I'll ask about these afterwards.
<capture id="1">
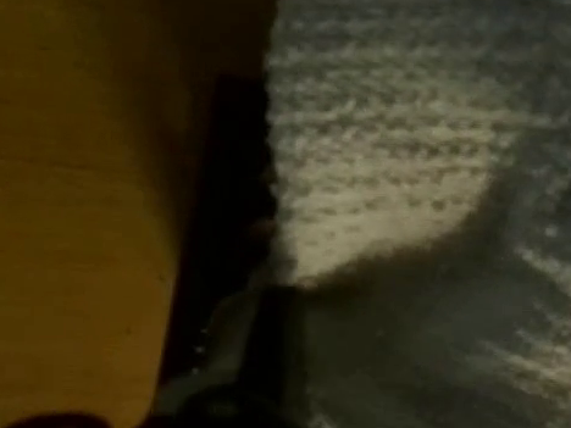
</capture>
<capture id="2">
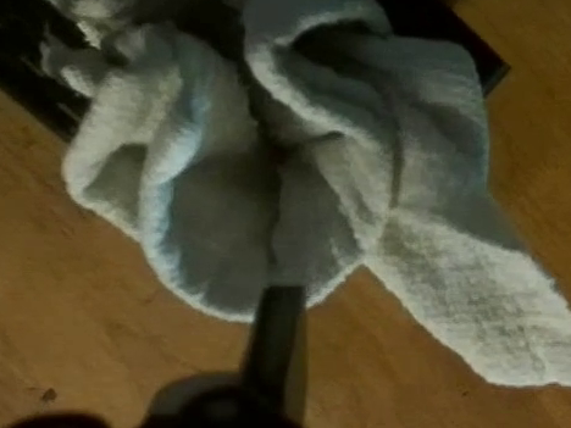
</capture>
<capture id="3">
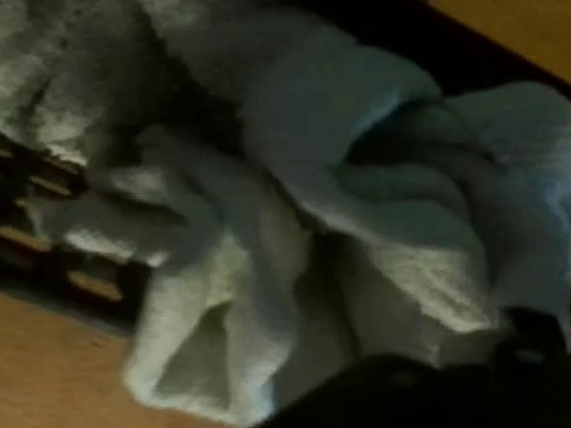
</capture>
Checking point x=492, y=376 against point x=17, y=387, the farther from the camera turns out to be point x=17, y=387.
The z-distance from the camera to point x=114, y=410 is 32.2 centimeters.
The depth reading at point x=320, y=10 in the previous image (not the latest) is 17.9 centimeters.
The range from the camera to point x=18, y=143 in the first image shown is 28.8 centimeters.
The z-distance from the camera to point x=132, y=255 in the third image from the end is 29.5 centimeters.
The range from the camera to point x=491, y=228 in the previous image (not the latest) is 17.2 centimeters.
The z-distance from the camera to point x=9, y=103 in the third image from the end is 28.6 centimeters.
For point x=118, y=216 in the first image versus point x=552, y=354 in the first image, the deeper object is point x=118, y=216 in the first image.
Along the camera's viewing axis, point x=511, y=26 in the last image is 29.2 centimeters out.
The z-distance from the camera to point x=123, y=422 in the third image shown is 32.4 centimeters.
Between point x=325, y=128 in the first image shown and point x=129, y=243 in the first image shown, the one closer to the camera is point x=325, y=128 in the first image shown.
